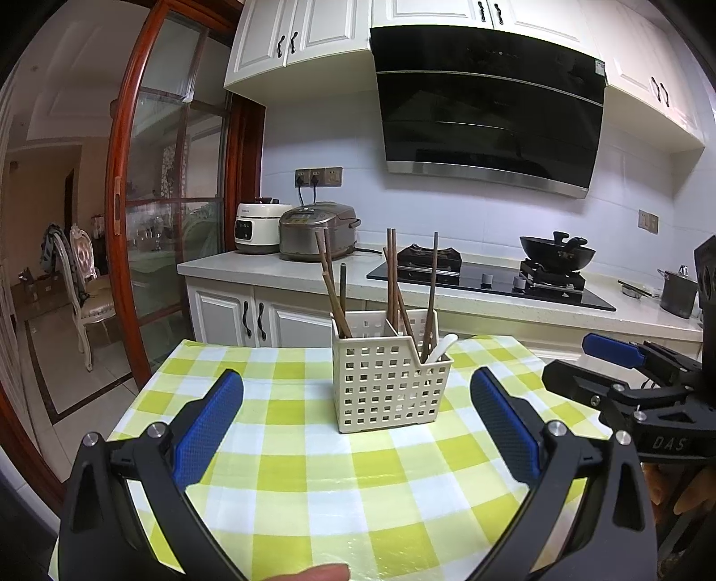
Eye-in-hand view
Q: Judging from the image, how far is the wok at (x=557, y=255) from the white spoon at (x=441, y=349)? Roughly is fine.
A: 66 centimetres
Q: What's the depth of the wok at (x=557, y=255) in this frame? Roughly is fine.
A: 70 centimetres
Q: Which is closest to the camera between the checked tablecloth at (x=313, y=483) and the white spoon at (x=441, y=349)?
A: The checked tablecloth
Q: I want to know how far the cream perforated utensil basket at (x=385, y=389) is from the camera. Roughly is fine.
A: 32 centimetres
Q: Which of the two, pixel (x=236, y=294) or pixel (x=249, y=448), is further from the camera?
A: Pixel (x=236, y=294)
Q: What is the depth value of pixel (x=468, y=257)? Roughly is fine.
A: 115 centimetres
